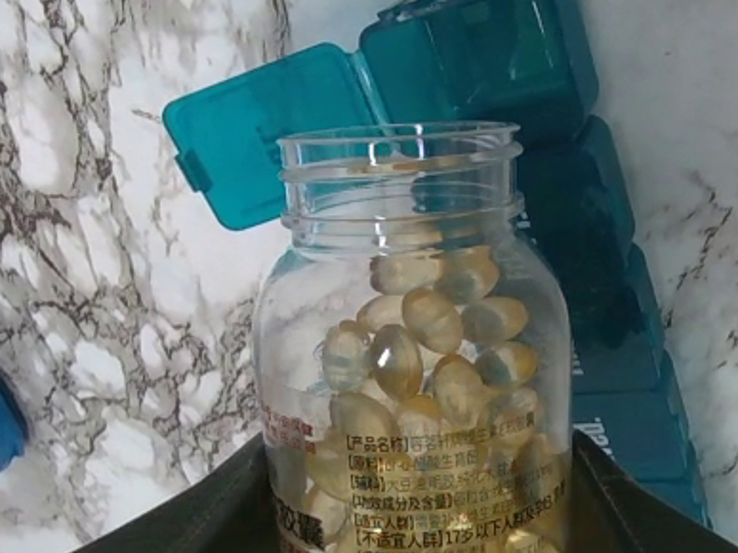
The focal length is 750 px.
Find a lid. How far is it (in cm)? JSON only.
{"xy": [225, 128], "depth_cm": 14.3}
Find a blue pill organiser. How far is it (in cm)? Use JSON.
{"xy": [485, 50], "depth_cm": 13.0}
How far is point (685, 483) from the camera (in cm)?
17.8
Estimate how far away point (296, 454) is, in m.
0.11
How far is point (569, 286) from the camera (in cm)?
15.1
